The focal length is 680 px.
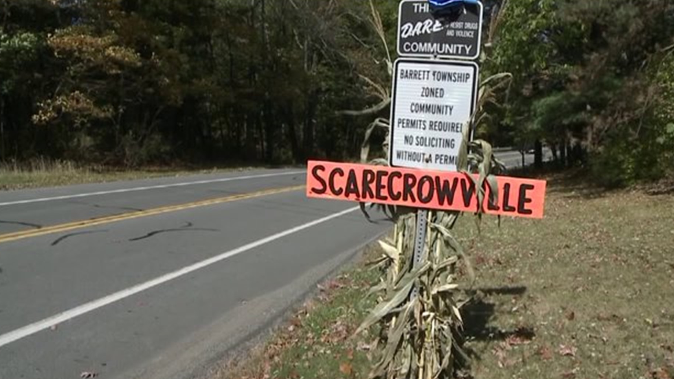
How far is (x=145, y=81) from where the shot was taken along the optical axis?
1131 inches

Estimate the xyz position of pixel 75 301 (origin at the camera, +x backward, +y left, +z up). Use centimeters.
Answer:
(-714, 273, -118)

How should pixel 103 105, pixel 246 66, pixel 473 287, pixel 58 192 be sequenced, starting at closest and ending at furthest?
pixel 473 287, pixel 58 192, pixel 103 105, pixel 246 66

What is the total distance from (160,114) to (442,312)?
104 ft

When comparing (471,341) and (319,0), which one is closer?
(471,341)

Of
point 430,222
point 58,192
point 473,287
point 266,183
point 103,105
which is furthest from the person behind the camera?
point 103,105

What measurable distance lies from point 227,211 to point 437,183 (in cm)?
1115

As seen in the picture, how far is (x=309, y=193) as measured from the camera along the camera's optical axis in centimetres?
423

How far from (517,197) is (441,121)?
0.64 metres

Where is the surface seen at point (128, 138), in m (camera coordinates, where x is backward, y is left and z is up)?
(-28.55, 8.73, 2.13)

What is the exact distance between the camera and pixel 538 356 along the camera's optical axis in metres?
4.93

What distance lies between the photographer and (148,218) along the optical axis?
1287 centimetres

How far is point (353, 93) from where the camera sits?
158 feet

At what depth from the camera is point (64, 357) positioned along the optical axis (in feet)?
18.4

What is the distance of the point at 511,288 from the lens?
684 cm

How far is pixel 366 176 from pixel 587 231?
25.9 feet

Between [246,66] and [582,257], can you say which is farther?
[246,66]

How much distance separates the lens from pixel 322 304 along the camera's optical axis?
282 inches

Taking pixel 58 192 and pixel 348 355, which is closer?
pixel 348 355

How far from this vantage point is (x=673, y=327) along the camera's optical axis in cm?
541

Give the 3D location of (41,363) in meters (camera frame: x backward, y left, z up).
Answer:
(-5.45, 2.36, -1.39)

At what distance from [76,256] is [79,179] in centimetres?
1238

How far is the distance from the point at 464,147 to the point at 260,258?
6.39 metres
